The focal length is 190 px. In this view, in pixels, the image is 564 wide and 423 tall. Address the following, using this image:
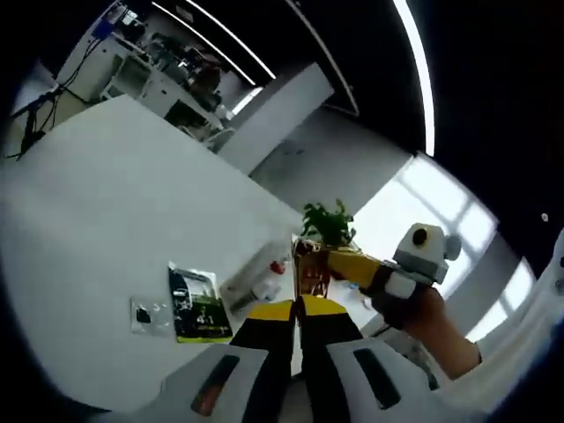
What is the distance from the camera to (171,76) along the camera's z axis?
2497 millimetres

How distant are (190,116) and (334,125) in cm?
273.4

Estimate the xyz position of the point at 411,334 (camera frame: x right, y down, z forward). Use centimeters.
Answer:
(16.6, 16.2, 16.2)

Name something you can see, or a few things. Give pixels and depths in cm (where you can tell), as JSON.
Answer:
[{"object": "green sachet", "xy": [199, 304], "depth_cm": 29.2}, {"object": "white tube", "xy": [256, 280], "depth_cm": 35.4}, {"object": "white table", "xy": [106, 220]}]

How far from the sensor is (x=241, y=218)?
0.74 meters

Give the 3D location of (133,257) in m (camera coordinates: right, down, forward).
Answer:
(-0.272, 0.083, 0.242)

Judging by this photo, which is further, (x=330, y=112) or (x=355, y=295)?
(x=330, y=112)

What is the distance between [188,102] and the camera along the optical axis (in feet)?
6.07

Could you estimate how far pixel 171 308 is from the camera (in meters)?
0.24

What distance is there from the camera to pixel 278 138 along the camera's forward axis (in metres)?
3.06

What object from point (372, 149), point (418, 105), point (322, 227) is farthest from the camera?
point (372, 149)

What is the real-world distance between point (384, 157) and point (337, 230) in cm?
225.2

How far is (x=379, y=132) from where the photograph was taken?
2800 mm

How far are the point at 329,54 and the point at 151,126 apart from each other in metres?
2.71

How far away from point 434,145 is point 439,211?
0.88m

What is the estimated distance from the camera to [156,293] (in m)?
0.24

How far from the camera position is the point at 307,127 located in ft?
12.25

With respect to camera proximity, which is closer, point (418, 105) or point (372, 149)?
point (418, 105)
